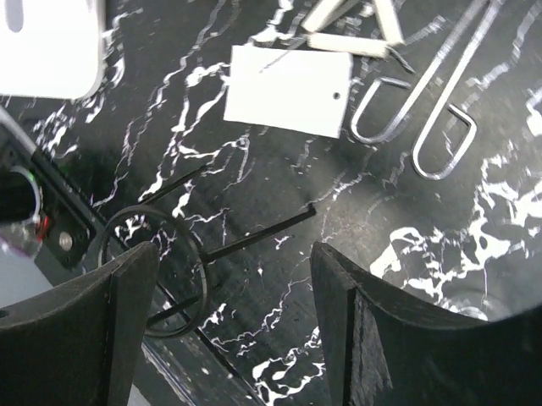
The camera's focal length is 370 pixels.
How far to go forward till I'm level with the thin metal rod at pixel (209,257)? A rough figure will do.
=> approx. 10 centimetres
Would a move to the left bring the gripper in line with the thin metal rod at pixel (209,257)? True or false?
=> true
